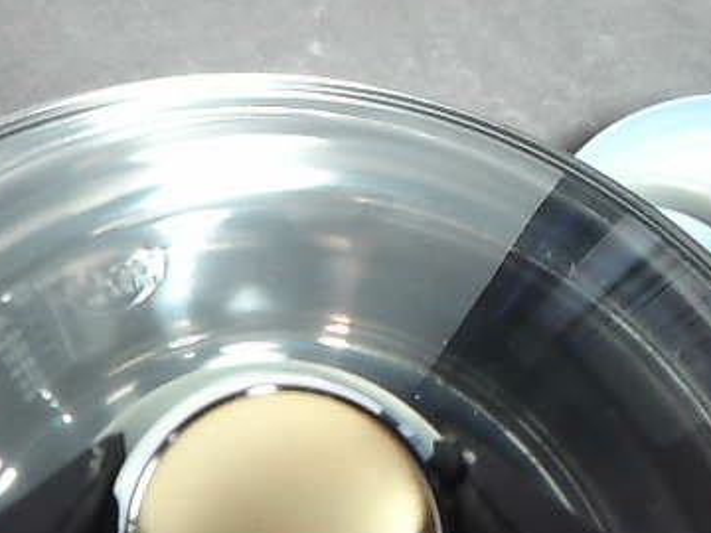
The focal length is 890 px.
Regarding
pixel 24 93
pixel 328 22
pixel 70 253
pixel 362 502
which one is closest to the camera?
pixel 362 502

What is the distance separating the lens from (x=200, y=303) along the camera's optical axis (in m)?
0.19

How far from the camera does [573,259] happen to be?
0.614 ft

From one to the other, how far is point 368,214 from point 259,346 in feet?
0.12

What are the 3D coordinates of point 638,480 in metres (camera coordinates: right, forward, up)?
(0.055, 0.179, -0.042)

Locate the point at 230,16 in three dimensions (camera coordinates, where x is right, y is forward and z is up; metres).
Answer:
(-0.056, 0.399, 0.112)

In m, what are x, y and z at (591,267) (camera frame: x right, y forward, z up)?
(0.048, 0.187, 0.000)

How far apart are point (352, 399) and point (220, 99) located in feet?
0.30

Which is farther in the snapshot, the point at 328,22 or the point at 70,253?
the point at 328,22

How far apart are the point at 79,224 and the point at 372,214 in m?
0.06

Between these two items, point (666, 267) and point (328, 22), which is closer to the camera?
point (666, 267)

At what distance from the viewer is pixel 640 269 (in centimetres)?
18.5

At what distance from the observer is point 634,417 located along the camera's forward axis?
181 mm

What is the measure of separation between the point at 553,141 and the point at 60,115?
255 millimetres

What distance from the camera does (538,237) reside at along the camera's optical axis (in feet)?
0.62

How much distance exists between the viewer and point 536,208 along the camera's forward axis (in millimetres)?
188

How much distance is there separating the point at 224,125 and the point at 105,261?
37 mm

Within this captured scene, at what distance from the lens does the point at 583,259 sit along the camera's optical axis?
18.7 cm

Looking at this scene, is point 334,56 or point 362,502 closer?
point 362,502

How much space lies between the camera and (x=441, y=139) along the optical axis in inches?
7.40

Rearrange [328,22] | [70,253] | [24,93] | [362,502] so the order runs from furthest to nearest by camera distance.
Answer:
1. [328,22]
2. [24,93]
3. [70,253]
4. [362,502]

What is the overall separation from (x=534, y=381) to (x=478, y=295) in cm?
2.1

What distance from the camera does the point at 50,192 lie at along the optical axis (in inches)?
6.77
